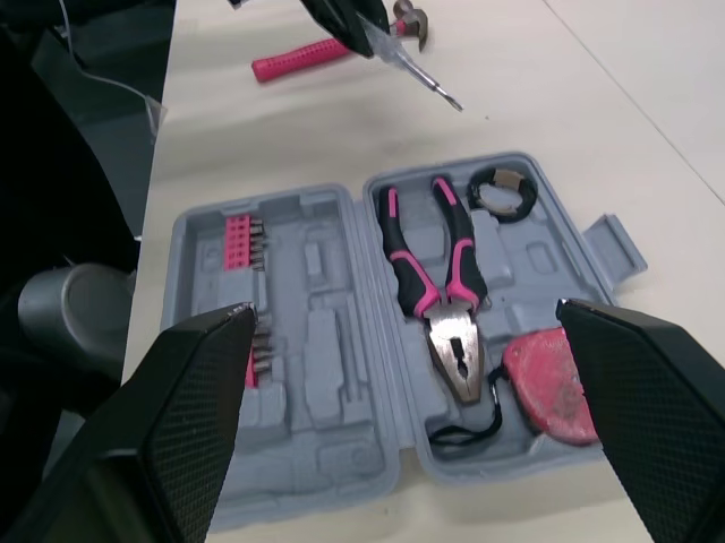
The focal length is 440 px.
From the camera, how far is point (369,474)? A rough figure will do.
Roughly 21 cm from the viewpoint.
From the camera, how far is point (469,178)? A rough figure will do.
Roughly 30 cm from the viewpoint.
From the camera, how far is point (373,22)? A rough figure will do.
Roughly 26 cm from the viewpoint.
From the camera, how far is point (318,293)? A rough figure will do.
Roughly 27 cm from the viewpoint.
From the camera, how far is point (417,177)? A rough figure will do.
Roughly 30 cm from the viewpoint.
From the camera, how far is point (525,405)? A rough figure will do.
Roughly 21 cm from the viewpoint.
